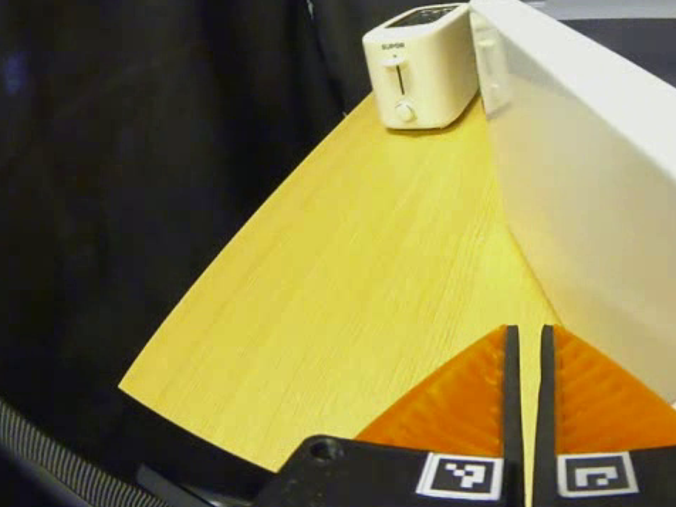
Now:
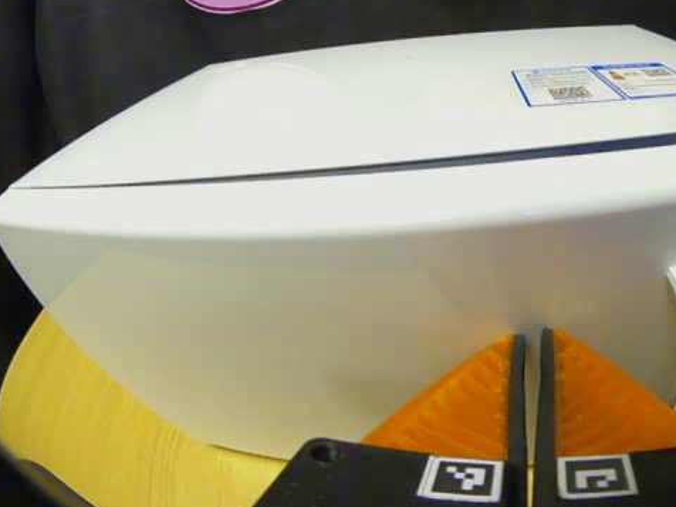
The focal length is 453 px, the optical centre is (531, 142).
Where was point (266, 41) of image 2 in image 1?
out of view
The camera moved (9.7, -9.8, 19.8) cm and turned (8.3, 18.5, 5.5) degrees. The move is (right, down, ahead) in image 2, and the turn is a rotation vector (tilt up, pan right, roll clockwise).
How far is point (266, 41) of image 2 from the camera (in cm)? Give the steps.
In image 1: out of view, so can't triangulate
Depth: about 48.8 cm
